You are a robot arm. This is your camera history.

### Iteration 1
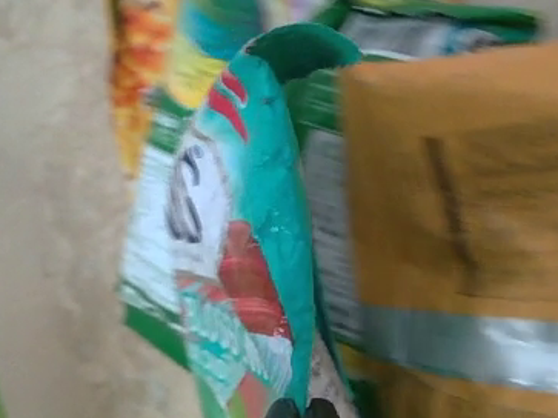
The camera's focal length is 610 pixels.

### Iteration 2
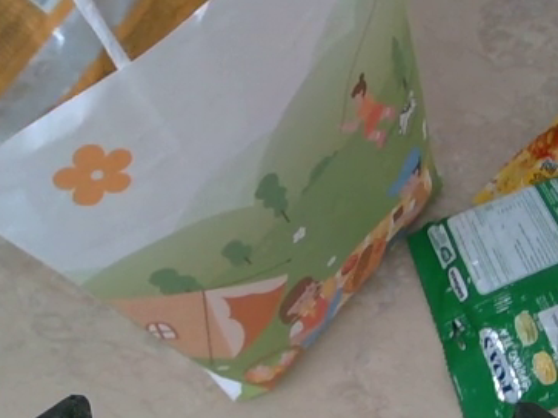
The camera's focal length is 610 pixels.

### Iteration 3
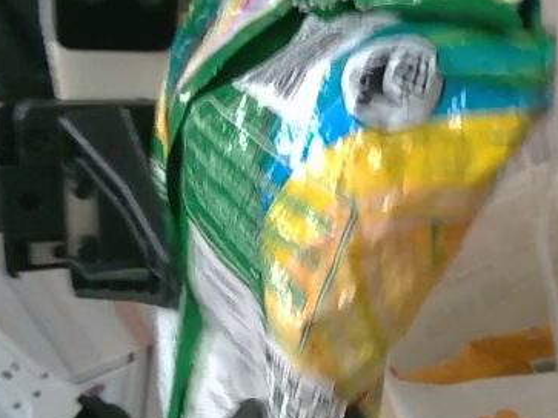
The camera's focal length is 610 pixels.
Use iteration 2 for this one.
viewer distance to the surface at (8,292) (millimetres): 499
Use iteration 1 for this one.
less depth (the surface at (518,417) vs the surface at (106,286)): surface at (518,417)
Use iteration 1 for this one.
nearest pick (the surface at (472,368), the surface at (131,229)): surface at (472,368)
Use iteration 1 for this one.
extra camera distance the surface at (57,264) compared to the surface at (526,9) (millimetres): 131
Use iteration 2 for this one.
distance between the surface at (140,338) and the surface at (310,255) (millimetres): 191
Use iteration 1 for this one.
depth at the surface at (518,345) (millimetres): 146
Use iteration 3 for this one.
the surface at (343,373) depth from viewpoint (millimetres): 76
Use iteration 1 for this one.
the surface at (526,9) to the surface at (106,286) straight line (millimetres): 214
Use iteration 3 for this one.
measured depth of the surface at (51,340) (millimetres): 868
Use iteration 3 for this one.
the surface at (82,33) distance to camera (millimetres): 198
